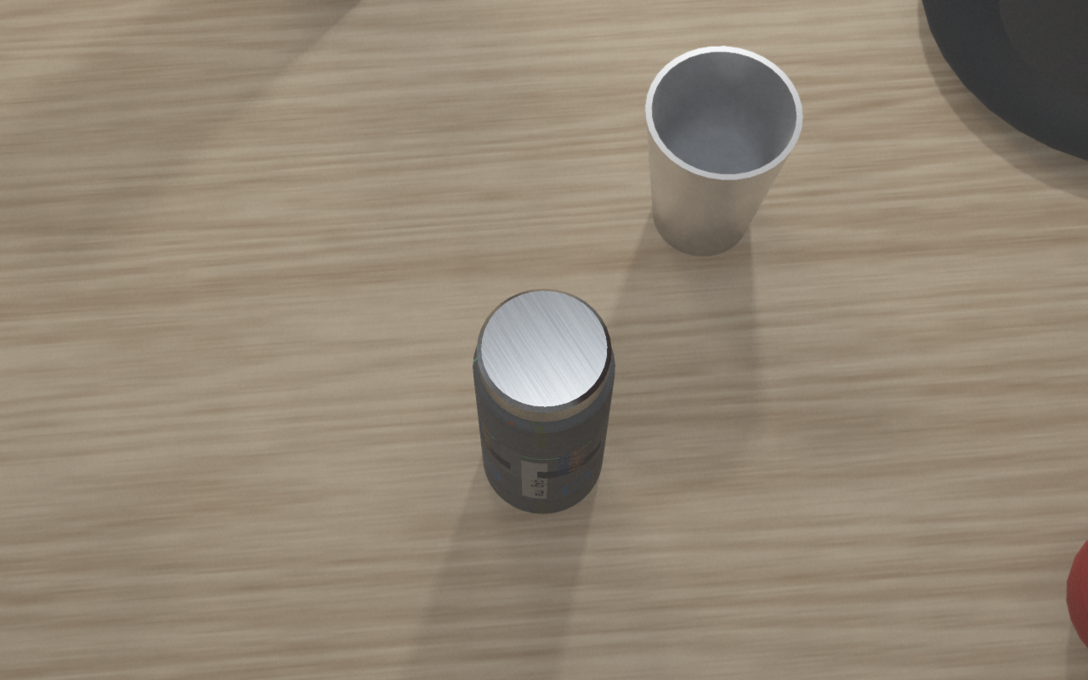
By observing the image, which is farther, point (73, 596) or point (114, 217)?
point (114, 217)

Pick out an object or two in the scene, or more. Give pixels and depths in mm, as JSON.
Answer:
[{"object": "jar", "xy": [543, 399], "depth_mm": 563}]

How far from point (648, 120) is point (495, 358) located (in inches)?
6.61

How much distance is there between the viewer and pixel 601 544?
2.259 ft

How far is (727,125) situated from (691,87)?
38 millimetres

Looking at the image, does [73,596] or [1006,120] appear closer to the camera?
[73,596]

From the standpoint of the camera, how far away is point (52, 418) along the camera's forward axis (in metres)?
0.71

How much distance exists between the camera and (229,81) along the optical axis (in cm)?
79.9

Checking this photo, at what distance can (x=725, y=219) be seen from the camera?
2.311ft

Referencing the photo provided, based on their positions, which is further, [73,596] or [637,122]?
[637,122]

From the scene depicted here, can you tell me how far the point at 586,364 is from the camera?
56.9 cm

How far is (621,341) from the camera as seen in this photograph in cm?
73.3

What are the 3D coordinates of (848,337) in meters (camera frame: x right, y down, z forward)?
(0.164, -0.002, 0.735)

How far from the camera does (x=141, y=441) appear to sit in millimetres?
709

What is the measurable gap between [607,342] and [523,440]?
0.191 feet

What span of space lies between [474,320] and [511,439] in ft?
0.51

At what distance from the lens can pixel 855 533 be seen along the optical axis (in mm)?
692

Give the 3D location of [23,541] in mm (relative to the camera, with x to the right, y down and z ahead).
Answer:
(-263, 102, 688)
